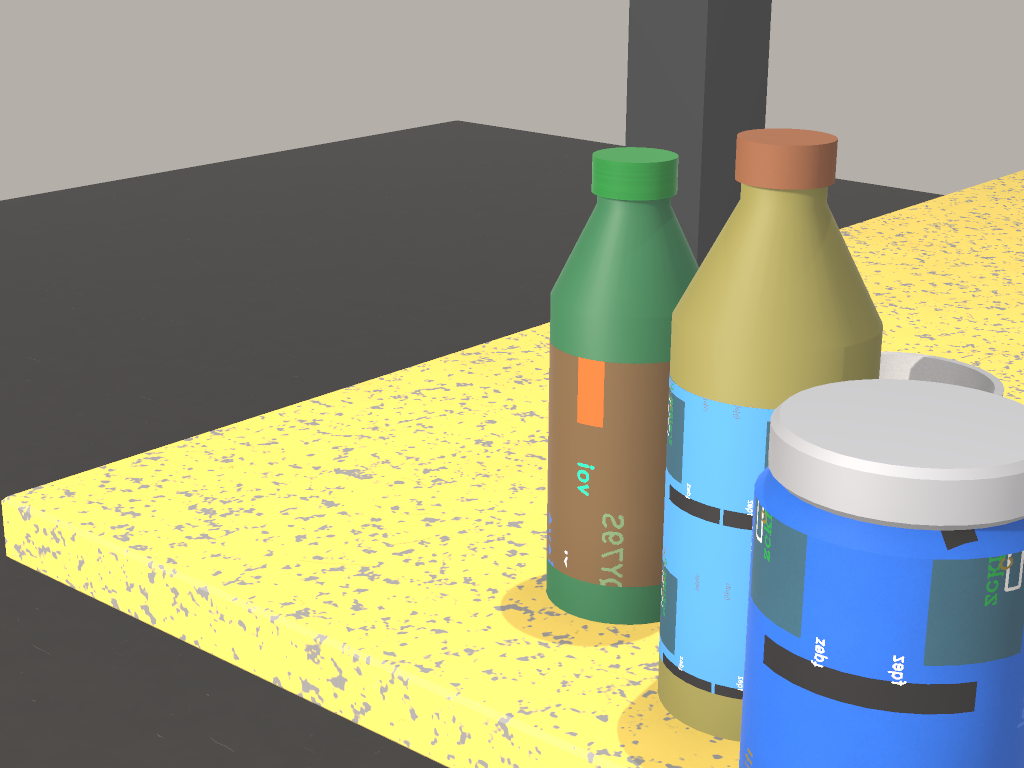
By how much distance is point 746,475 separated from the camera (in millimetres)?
510

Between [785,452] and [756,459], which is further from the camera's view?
[756,459]

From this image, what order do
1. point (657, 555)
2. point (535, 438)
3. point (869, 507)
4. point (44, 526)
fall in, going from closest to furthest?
point (869, 507) → point (657, 555) → point (44, 526) → point (535, 438)

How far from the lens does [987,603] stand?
1.272 ft

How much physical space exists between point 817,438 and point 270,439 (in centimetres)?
44.1

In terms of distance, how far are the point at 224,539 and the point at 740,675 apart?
246 mm

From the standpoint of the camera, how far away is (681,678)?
545mm

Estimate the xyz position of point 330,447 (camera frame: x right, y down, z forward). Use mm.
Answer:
(-84, 30, 789)

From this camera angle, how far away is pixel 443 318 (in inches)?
160.91

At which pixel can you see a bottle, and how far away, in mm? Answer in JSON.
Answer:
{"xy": [614, 391], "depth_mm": 589}

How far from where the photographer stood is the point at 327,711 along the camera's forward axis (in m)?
2.269

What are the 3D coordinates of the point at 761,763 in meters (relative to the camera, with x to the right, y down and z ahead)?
(0.063, 0.095, 0.425)

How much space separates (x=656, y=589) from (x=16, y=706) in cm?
184.6

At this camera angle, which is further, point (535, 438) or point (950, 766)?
point (535, 438)

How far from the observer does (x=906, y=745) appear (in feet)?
1.305

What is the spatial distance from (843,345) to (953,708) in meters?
0.136

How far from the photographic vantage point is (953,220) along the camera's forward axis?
1.259 metres

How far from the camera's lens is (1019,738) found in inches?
16.03
